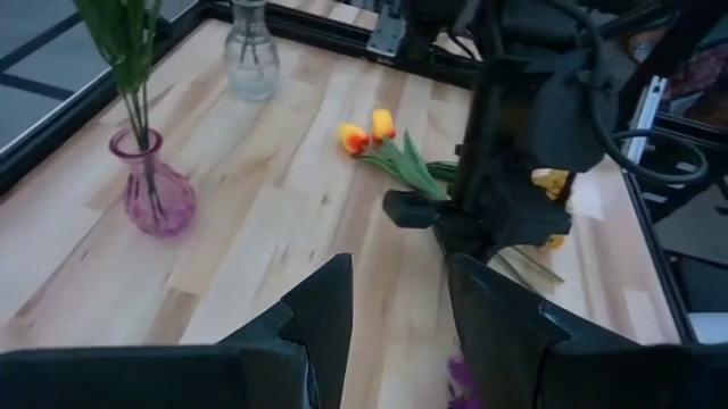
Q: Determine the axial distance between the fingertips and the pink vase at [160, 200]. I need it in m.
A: That'd be 0.211 m.
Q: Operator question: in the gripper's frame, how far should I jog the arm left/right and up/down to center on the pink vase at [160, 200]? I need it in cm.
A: The gripper should go 19.4 cm to the left and 4.9 cm down.
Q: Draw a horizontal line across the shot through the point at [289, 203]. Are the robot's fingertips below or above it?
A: The robot's fingertips appear below the point at [289, 203] in the shot.
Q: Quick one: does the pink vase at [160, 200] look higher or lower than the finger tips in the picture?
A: In the picture, the pink vase at [160, 200] appears higher than the finger tips.
